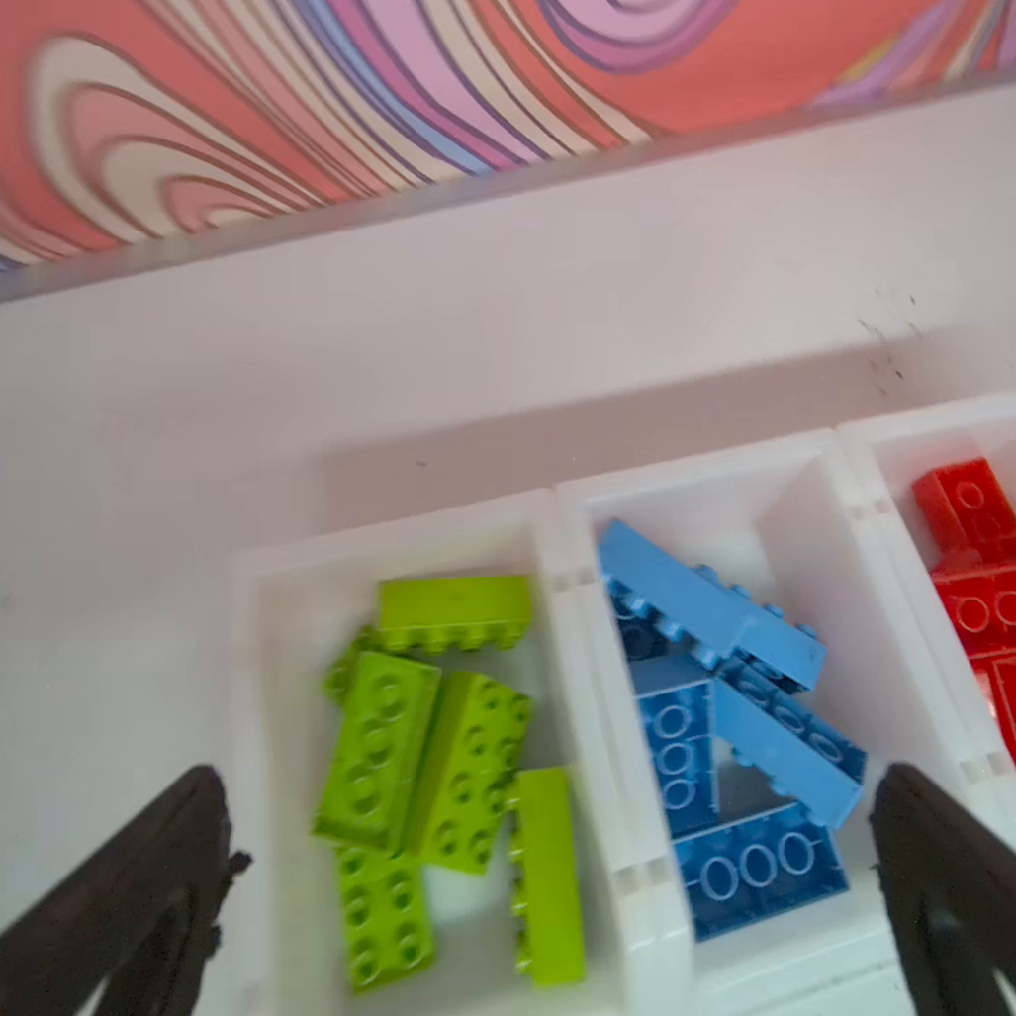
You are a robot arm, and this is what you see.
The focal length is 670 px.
Prompt: Looking at the picture, would you say the containers at (703, 465) is left or right of the green bricks?
Response: right

Prompt: Does the green bricks exceed the width that fits between gripper fingers opened to 20 millimeters?
Response: yes

Prompt: The containers at (703, 465) remains still. In the picture, must the green bricks travel down or up to get to it?
Response: up

